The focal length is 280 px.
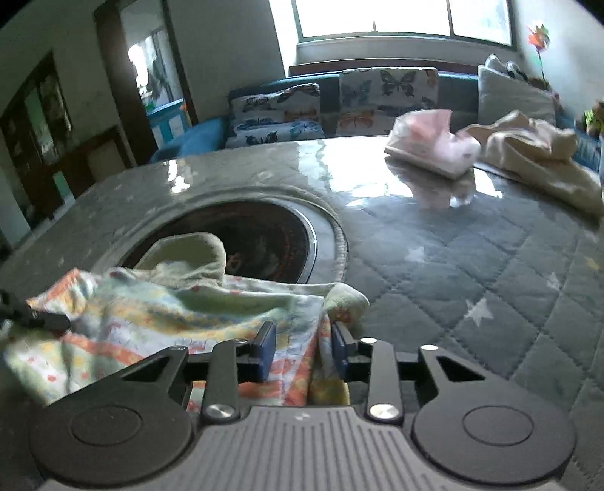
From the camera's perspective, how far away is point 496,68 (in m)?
1.16

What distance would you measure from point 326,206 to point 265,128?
57.64 inches

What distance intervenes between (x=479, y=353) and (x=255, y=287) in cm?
15.5

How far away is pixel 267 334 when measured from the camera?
4.43 inches

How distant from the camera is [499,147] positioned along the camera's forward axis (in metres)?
0.29

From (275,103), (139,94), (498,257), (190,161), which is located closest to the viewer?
(498,257)

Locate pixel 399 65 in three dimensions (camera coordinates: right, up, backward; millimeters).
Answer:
(721, 1440, -1604)

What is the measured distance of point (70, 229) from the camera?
16.58 inches

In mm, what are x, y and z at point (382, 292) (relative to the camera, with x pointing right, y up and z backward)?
(57, -22, -190)

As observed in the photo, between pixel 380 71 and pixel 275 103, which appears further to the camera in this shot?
pixel 275 103

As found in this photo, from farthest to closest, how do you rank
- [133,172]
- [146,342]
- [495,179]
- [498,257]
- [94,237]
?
[133,172] → [94,237] → [495,179] → [498,257] → [146,342]

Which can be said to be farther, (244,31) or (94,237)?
(244,31)

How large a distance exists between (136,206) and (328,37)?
8.028 ft

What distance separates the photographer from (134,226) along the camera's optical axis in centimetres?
35.0

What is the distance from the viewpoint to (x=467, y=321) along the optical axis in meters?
0.16

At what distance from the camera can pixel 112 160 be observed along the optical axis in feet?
7.52

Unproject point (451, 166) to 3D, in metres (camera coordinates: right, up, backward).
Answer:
(0.178, 0.113, -0.287)

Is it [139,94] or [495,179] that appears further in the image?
[139,94]

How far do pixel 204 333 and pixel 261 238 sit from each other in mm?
130

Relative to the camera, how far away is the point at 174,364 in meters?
0.07

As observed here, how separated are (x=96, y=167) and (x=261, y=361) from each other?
3395 millimetres

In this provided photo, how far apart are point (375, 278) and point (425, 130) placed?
9.10 inches

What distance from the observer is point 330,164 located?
1.243 feet
